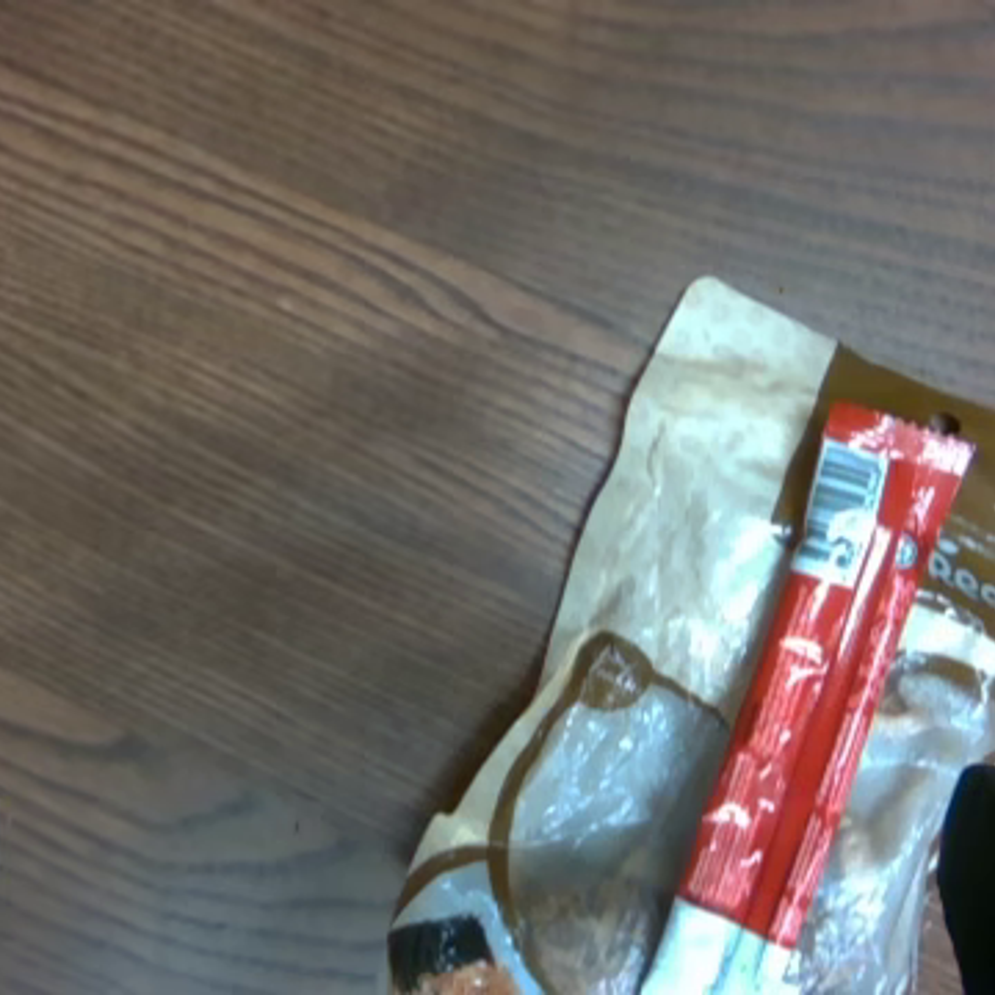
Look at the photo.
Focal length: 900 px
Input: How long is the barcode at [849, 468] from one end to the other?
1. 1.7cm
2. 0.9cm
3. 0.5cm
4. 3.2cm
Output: 4. 3.2cm
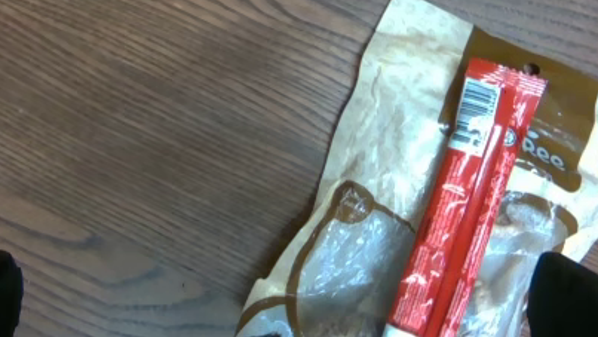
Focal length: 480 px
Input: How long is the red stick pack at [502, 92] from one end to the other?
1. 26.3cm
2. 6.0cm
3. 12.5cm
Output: 3. 12.5cm
